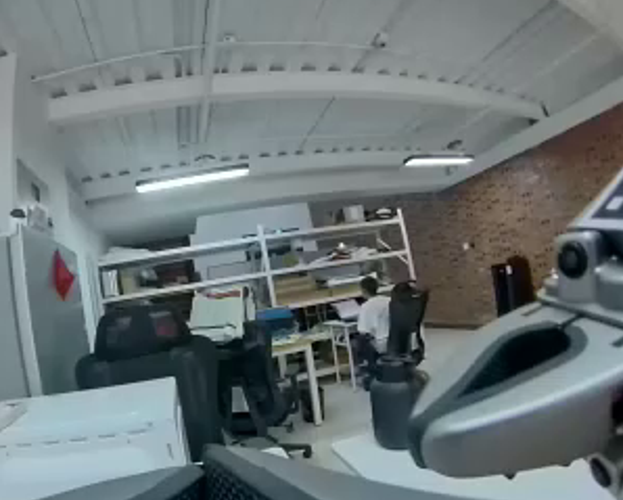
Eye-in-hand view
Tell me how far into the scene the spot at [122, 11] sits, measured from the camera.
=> about 141.1 centimetres
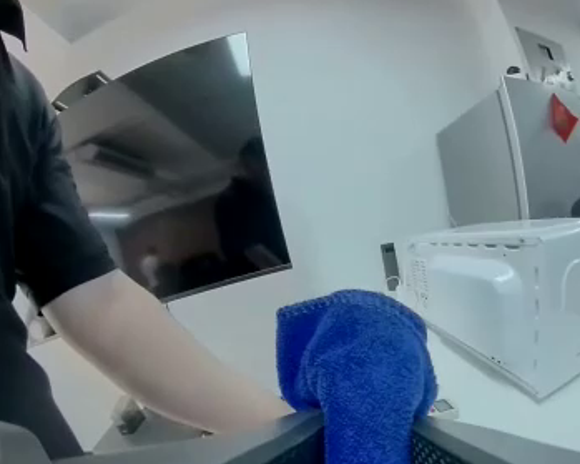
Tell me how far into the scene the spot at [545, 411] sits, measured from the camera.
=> about 16.7 centimetres
